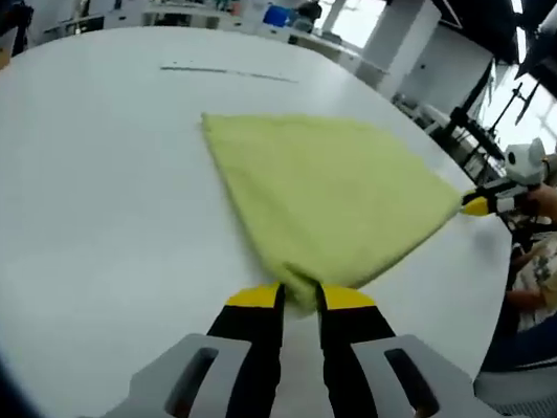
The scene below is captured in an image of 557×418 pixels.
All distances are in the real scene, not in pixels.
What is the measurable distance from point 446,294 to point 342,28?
5945 millimetres

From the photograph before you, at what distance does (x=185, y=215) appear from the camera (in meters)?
0.146

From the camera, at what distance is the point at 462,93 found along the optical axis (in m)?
2.649

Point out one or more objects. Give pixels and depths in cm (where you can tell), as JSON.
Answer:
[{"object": "white table", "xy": [81, 206]}, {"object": "thin line marking", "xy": [225, 71], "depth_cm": 34.7}, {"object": "yellow cloth", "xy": [326, 191], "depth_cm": 20.3}]

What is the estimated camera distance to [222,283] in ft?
0.410

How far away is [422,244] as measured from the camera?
20.4 cm

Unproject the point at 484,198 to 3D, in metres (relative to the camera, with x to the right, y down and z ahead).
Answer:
(0.324, -0.008, 0.240)

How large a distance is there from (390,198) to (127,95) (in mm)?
355

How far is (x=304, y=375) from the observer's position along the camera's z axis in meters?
0.100

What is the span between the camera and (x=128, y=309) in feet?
0.307

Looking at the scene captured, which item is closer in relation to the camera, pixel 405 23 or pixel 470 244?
pixel 470 244

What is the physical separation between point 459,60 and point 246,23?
3996mm

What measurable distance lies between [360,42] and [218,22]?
12.267 feet

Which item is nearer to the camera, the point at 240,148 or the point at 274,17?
the point at 240,148

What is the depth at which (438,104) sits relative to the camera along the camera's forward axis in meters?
3.145

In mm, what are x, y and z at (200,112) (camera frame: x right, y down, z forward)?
(-94, -111, 234)

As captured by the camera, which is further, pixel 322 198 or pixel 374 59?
pixel 374 59

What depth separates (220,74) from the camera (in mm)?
331
